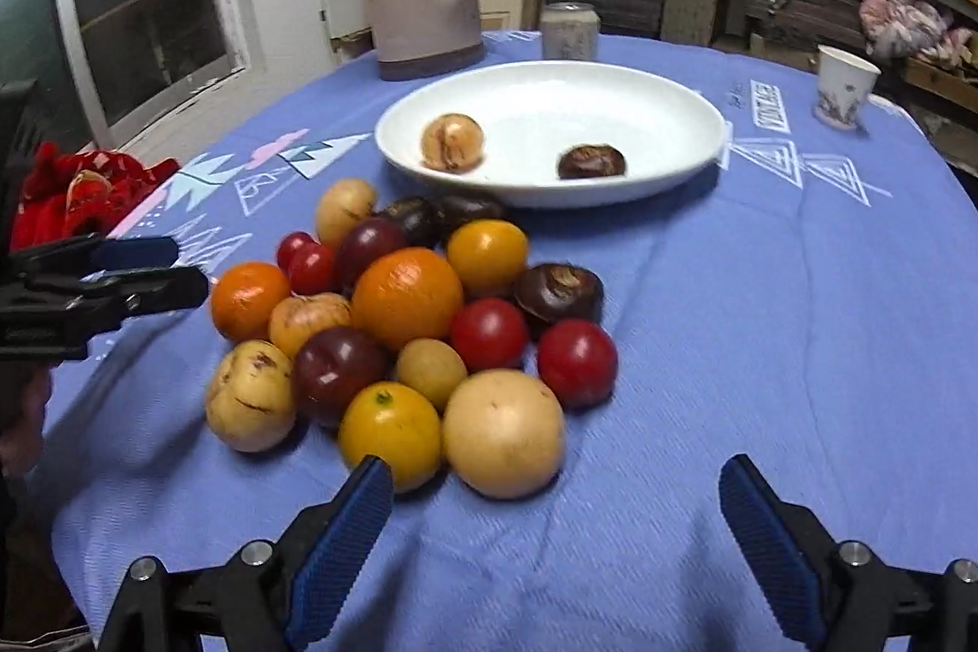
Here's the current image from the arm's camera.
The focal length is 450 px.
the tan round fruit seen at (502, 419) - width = 4cm.
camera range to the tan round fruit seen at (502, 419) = 14cm.
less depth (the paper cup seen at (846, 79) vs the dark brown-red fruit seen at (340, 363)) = The dark brown-red fruit.
